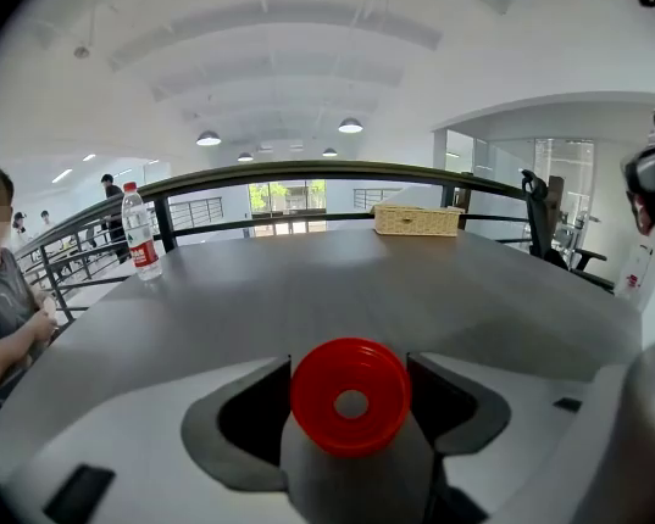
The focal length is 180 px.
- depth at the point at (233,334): 217 mm.
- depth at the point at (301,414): 75 mm.
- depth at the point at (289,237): 654 mm.
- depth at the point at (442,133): 2926 mm.
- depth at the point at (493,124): 2139 mm.
